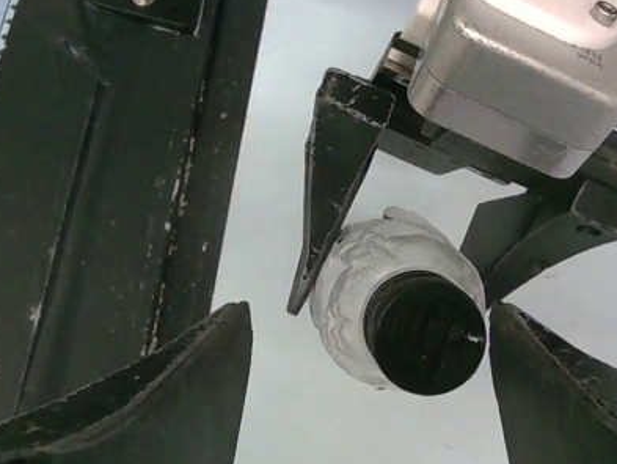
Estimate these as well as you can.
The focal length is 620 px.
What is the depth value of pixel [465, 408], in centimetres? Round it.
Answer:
40 centimetres
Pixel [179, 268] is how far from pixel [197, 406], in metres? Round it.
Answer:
0.29 metres
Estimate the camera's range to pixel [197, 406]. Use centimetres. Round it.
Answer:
11 centimetres
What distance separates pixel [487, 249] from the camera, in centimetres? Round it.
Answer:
23 centimetres
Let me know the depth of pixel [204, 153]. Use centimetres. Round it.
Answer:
41 centimetres
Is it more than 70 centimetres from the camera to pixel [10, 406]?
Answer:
no
